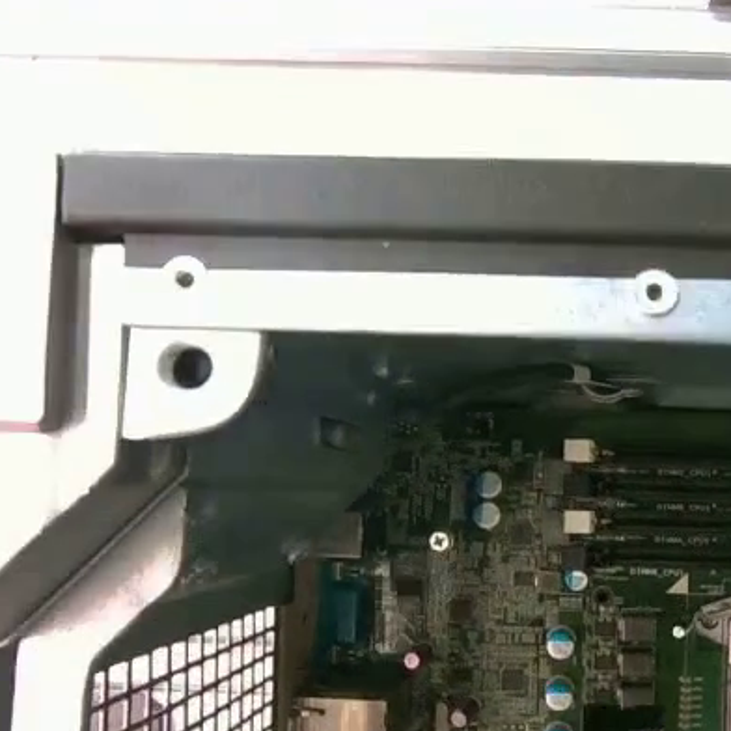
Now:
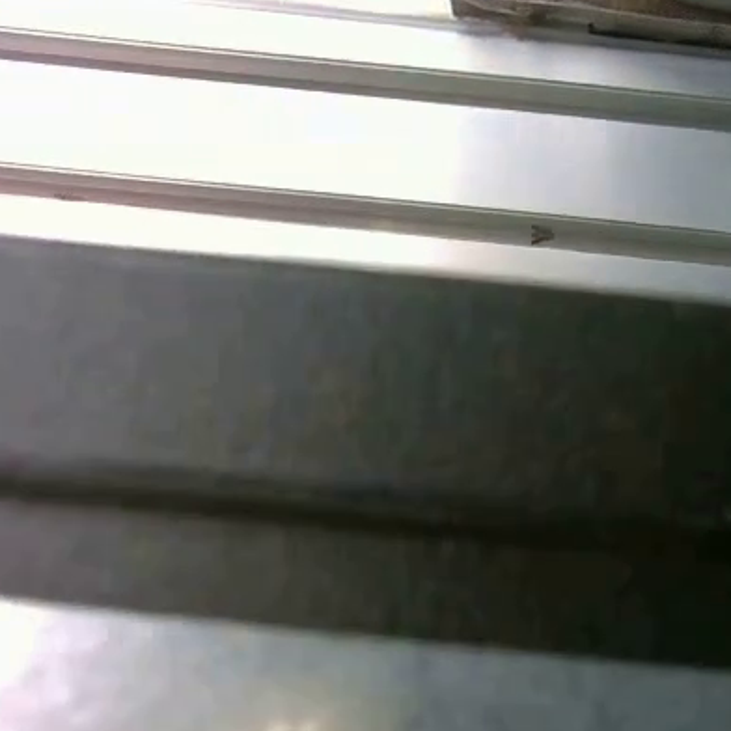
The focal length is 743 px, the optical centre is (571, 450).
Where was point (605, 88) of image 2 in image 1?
out of view
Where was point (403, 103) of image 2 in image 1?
[674, 81]
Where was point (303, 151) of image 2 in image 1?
[598, 126]
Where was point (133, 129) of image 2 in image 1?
[460, 116]
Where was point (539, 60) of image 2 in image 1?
out of view
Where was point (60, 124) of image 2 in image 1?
[402, 116]
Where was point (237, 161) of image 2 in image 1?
[546, 137]
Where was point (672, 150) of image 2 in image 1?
out of view
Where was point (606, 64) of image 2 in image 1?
out of view
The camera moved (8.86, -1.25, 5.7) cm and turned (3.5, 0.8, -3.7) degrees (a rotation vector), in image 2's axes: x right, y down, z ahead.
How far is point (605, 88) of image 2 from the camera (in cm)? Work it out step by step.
Match in image 1: out of view, so can't triangulate
Depth ≈ 21.1 cm
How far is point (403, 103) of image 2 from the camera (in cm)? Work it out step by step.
Match in image 1: (674, 81)
Lens distortion: small
With the camera's turn undone = (674, 81) rotated by (-3.5, -0.8, 3.7) degrees = (682, 143)
Disparity in x = 682 − 403 = 279 px
Pixels from centre = 682 − 571 = 111 px
Depth = (focal length × move right − pixels from centre × move ahead) / disparity = (743 × 8.86 − 111 × 5.7) / 279 = (6582.98 − 632.7) / 279 = 5950.28 / 279 = 21.3 cm
